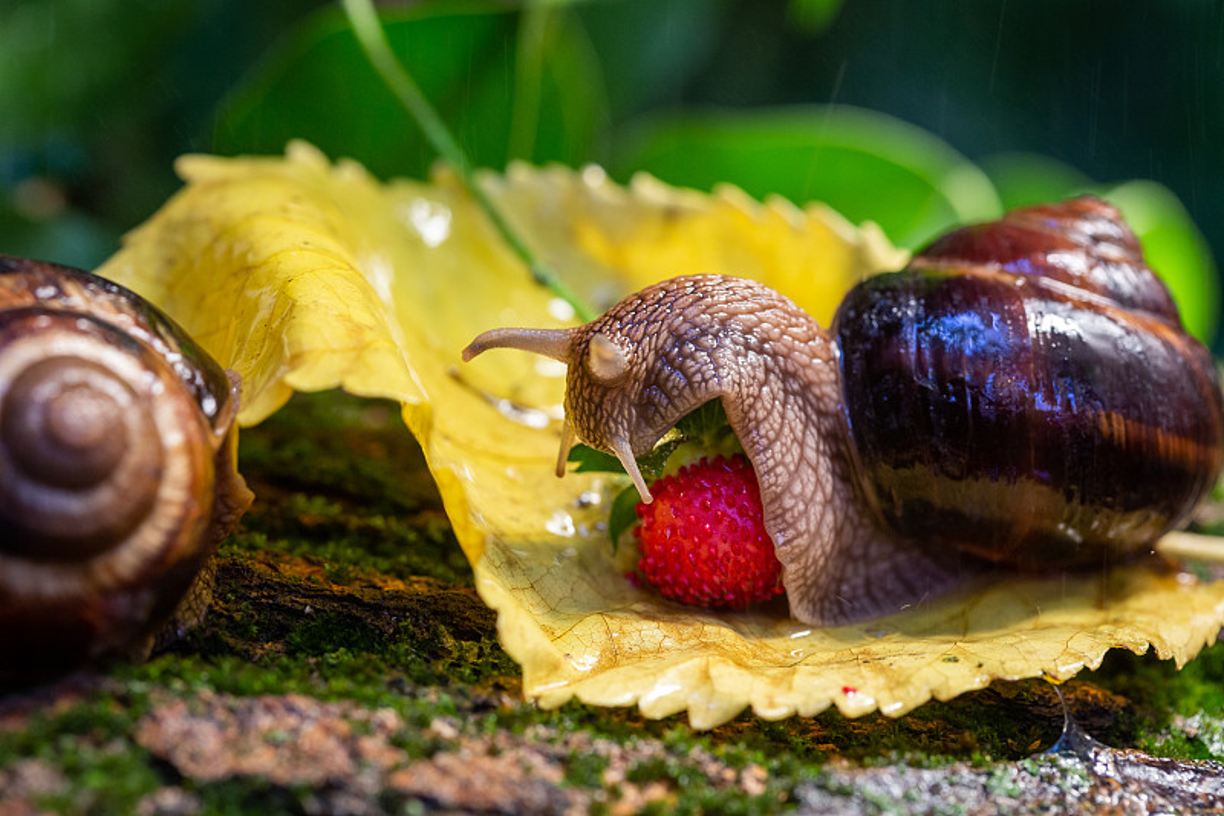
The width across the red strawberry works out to 1.2 centimetres.
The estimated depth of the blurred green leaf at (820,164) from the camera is 18.9 centimetres.
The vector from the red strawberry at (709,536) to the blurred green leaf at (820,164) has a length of 7.4 centimetres.
